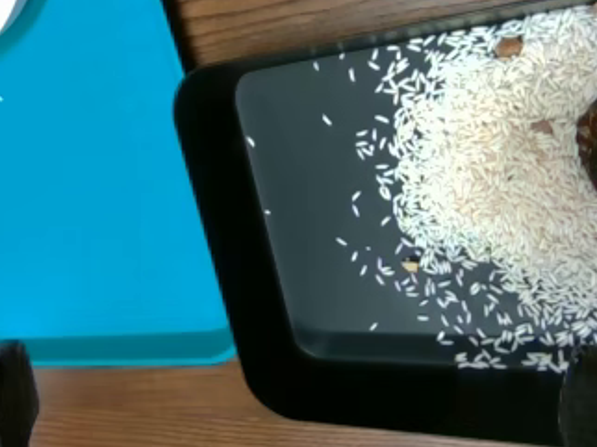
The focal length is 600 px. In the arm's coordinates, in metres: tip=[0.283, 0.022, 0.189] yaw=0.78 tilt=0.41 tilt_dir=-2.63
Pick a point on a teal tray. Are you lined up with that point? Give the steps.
Teal tray: pixel (50, 166)
Where the gripper would land: (468, 107)
Offset right in the picture ≈ -0.254 m
Offset up in the picture ≈ -0.065 m
Picture right, in the arm's axes = (cos(yaw), sin(yaw)) = (cos(0.78), sin(0.78)) = (0.711, 0.703)
Picture up, in the arm's axes = (-sin(yaw), cos(yaw)) = (-0.703, 0.711)
Move = offset right × picture right + offset up × picture up = -0.254 × (0.711, 0.703) + (-0.065) × (-0.703, 0.711) = (-0.135, -0.225) m
Target = tip + move = (0.283, 0.022) + (-0.135, -0.225) = (0.148, -0.203) m
Distance to move = √((-0.135)² + (-0.225)²) = 0.262 m
Lined up (within 0.02 m)? 0.262 ≥ 0.02, so no
